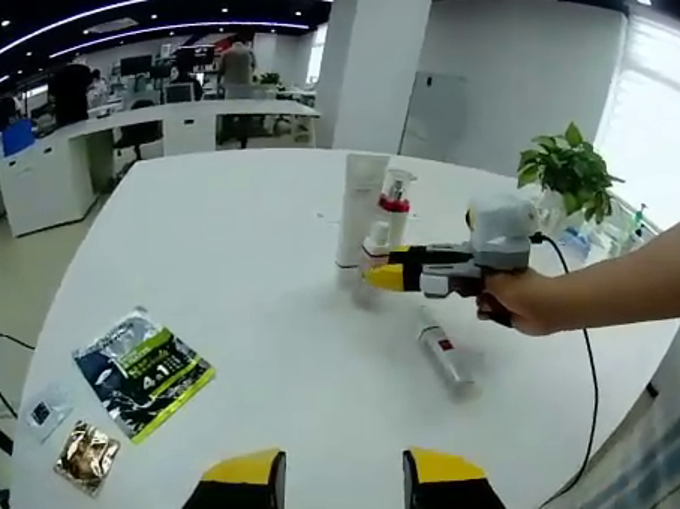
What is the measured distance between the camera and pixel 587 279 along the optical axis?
0.26m

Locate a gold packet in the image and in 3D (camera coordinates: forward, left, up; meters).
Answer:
(87,455), at (0.174, 0.235, -0.169)

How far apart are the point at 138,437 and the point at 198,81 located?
434.8cm

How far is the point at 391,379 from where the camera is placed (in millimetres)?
316

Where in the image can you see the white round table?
(219, 249)

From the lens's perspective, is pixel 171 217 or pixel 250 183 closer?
pixel 171 217

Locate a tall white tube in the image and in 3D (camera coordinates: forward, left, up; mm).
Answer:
[361, 205], at (383, -26, 60)

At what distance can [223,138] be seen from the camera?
3.16m

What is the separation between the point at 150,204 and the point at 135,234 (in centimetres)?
13.8

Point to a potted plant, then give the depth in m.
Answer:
[572,168], 0.775 m

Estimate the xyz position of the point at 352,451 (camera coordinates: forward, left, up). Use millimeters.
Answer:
(239, -12, -171)

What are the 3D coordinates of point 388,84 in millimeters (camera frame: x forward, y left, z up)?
(2570, -432, 1568)

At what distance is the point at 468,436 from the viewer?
10.32 inches

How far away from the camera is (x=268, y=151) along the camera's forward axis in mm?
1038

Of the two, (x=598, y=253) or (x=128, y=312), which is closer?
(x=128, y=312)

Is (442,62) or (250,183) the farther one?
(442,62)

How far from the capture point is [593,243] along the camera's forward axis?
0.95 meters

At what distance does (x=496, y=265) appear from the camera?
0.983 feet

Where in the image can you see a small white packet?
(45,412)

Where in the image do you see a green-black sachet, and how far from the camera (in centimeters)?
[146, 372], 26.8 centimeters

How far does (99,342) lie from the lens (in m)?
0.29

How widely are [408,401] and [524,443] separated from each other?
14.7 centimetres
